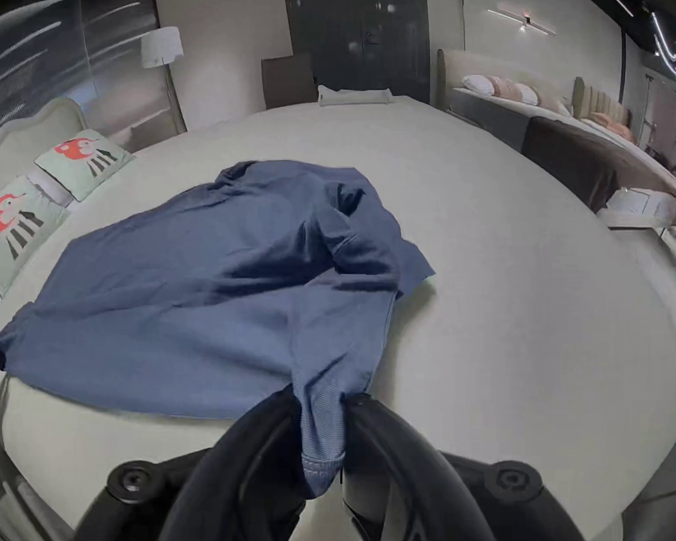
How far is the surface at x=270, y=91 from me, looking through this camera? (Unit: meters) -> 1.488
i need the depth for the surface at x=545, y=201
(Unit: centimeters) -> 28.6
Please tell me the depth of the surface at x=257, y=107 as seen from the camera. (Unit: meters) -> 2.178
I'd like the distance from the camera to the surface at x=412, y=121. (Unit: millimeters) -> 604
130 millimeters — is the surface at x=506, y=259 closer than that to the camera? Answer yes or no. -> No.
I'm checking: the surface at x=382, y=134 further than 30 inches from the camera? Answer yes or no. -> No.
